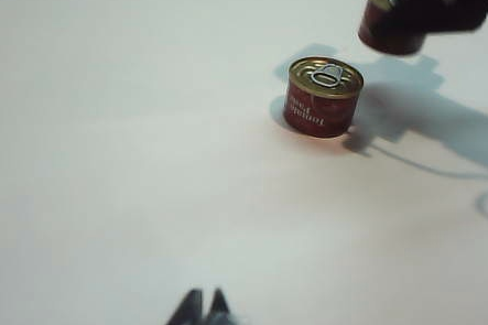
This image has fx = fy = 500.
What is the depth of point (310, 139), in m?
0.36
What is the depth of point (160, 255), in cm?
26.5
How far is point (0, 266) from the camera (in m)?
0.25
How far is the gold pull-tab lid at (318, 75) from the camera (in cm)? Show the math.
True span ~ 5.4 cm
Opposite edges: (288, 70), (362, 84)
Apparent span = sqrt((362 - 288)**2 + (84 - 70)**2) = 75 px
Depth = focal length * true span / apparent span = 500 * 5.4 / 75 = 36.0 cm
